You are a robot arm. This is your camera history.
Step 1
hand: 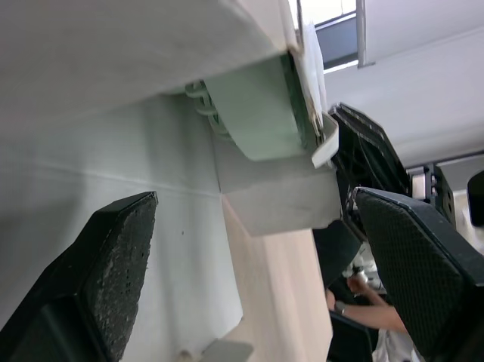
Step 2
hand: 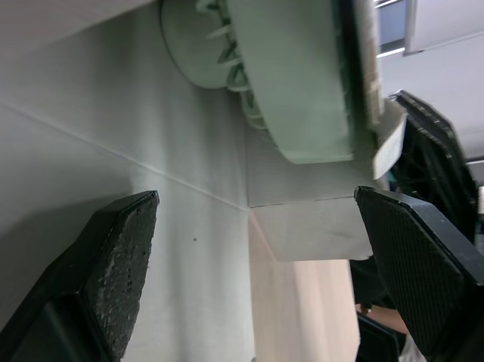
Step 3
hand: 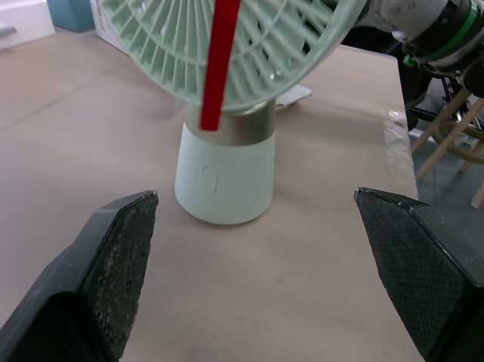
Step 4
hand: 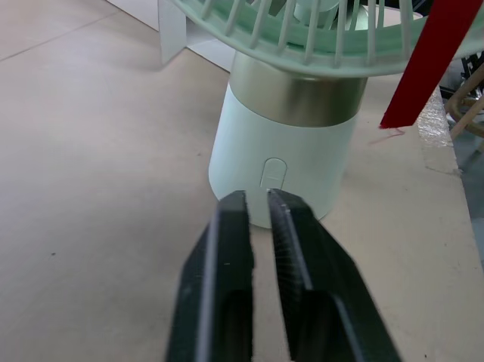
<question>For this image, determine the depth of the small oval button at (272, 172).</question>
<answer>about 5.5 in</answer>
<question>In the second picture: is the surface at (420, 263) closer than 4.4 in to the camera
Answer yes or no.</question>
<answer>yes</answer>
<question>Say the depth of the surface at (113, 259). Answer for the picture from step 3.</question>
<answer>about 2.6 in</answer>
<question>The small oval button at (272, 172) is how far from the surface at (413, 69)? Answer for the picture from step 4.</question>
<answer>about 2.9 in</answer>
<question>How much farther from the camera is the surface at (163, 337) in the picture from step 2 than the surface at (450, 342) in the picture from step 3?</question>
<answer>1.7 in</answer>
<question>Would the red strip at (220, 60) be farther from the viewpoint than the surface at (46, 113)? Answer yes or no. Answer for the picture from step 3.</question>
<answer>no</answer>
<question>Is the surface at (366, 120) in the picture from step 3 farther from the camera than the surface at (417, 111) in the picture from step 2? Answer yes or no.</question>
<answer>yes</answer>
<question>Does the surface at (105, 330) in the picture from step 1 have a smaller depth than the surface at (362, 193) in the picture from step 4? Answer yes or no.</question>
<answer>yes</answer>
